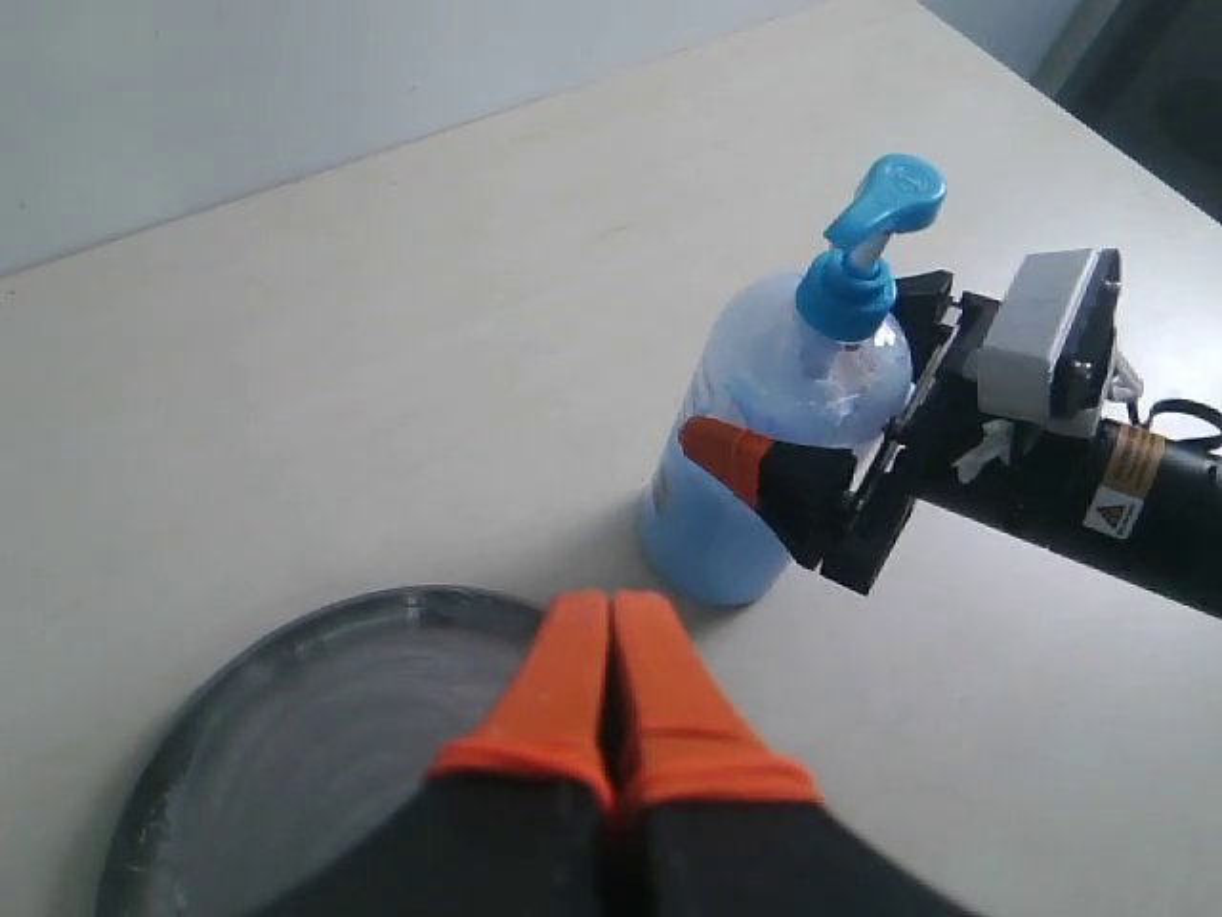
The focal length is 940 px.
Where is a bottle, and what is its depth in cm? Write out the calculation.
Location: (808, 362)
Opposite edges: (721, 318), (880, 433)
Size in pixels = √((880 − 721)² + (433 − 318)²) = 196 px
True size ≈ 8.1 cm
Depth = focal length × true size / size in pixels = 940 × 8.1 / 196 = 38.8 cm
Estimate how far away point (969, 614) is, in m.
0.53
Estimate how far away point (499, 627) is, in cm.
48.0
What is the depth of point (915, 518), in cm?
56.7
